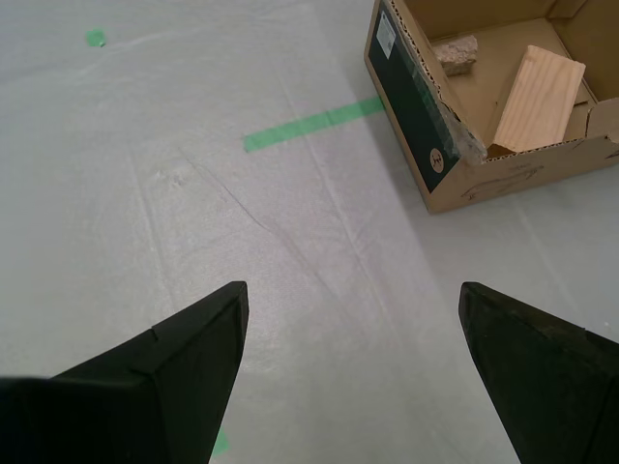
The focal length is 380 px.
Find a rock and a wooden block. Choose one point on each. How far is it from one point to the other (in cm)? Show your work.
Rock: at (456, 55), depth: about 30.0 cm
Wooden block: at (543, 97), depth: about 26.9 cm
Difference in the image plane: about 6.7 cm
Depth difference = 30.0 - 26.9 = 3.1 cm
Straight-line distance = sqrt(difference in the image plane^2 + depth difference^2) = sqrt(6.7^2 + 3.1^2) = 7.4 cm
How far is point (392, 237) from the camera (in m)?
0.271
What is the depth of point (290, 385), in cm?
24.0
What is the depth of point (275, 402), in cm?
23.6
